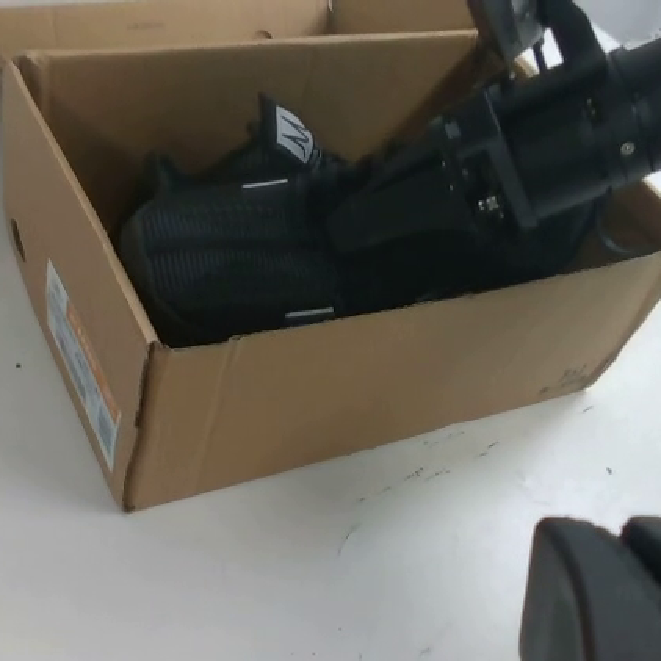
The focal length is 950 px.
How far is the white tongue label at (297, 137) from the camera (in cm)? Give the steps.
Physical span: about 2.7 cm
Endpoints: (275, 121), (313, 149)
Apparent span = sqrt((313 - 275)^2 + (149 - 121)^2) = 47 px
Distance = focal length * physical span / apparent span = 950 * 2.7 / 47 = 54.6 cm
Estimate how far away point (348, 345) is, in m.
0.436
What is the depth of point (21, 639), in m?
0.427
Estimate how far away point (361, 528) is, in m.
0.503
